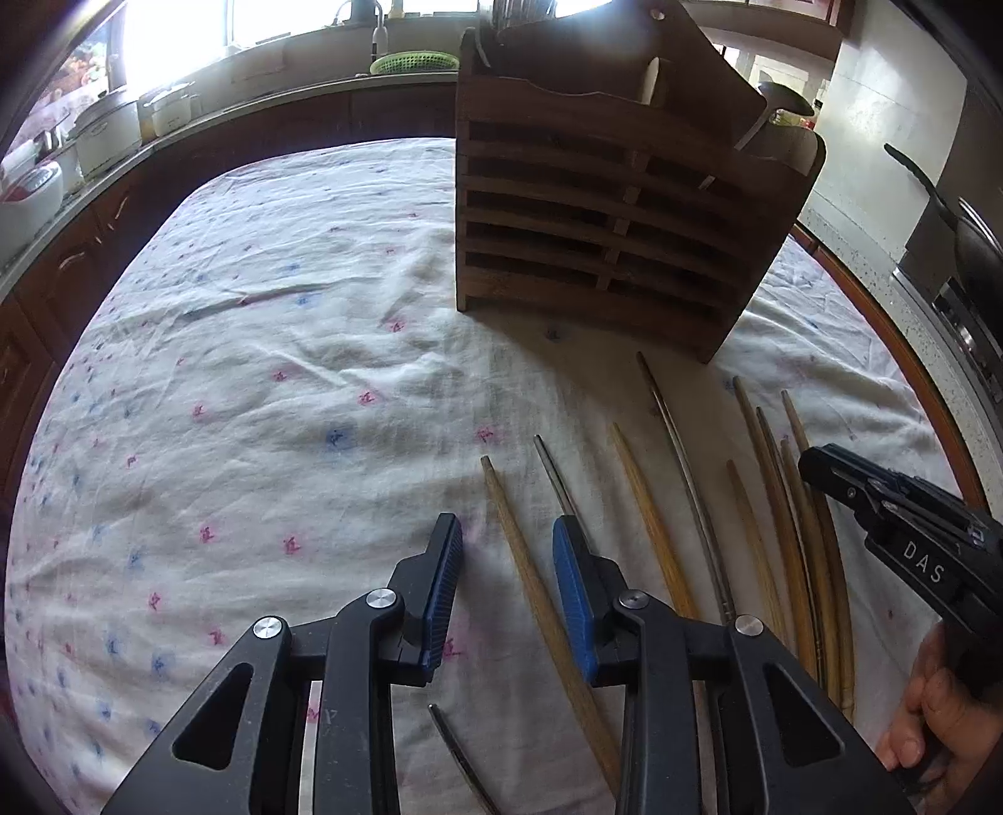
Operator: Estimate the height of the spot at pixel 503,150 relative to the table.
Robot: Its height is 8.3 cm.
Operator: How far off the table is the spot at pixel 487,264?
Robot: It's 2.7 cm up.
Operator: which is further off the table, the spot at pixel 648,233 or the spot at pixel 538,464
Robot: The spot at pixel 648,233 is higher.
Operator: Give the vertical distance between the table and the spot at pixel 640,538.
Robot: Its height is 0.0 cm.
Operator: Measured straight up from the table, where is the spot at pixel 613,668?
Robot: It's 5.2 cm up.
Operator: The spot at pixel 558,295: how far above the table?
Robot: It's 1.6 cm up.
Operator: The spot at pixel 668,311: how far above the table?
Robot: Its height is 2.3 cm.
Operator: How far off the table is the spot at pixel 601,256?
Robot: Its height is 4.2 cm.
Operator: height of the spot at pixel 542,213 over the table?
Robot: Its height is 5.7 cm.
